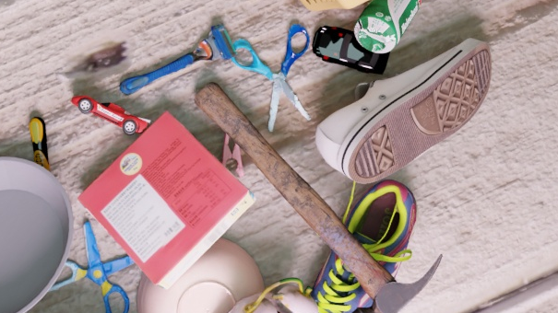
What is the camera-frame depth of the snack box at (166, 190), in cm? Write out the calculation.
Opposite edges: (212, 155), (121, 247)
Real size across the line of sight ≈ 14.4 cm
Size in pixels = √((212 - 121)² + (247 - 155)²) = 129 px
Focal length ≈ 850 px
Distance from the camera = focal length · real size / size in pixels = 850 · 14.4 / 129 = 94.9 cm
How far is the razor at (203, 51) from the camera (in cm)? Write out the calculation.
Opposite edges: (121, 81), (234, 43)
Real size across the line of sight ≈ 13.7 cm
Size in pixels = √((234 - 121)² + (81 - 43)²) = 119 px
Distance from the camera = focal length · real size / size in pixels = 850 · 13.7 / 119 = 97.9 cm
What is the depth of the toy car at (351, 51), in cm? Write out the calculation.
Opposite edges: (312, 38), (388, 59)
Real size across the line of sight ≈ 9.2 cm
Size in pixels = √((388 - 312)² + (59 - 38)²) = 79 px
Distance from the camera = focal length · real size / size in pixels = 850 · 9.2 / 79 = 99.0 cm
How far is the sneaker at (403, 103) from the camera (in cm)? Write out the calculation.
Opposite edges: (325, 161), (490, 49)
Real size across the line of sight ≈ 23.0 cm
Size in pixels = √((490 - 325)² + (161 - 49)²) = 199 px
Distance from the camera = focal length · real size / size in pixels = 850 · 23.0 / 199 = 98.2 cm
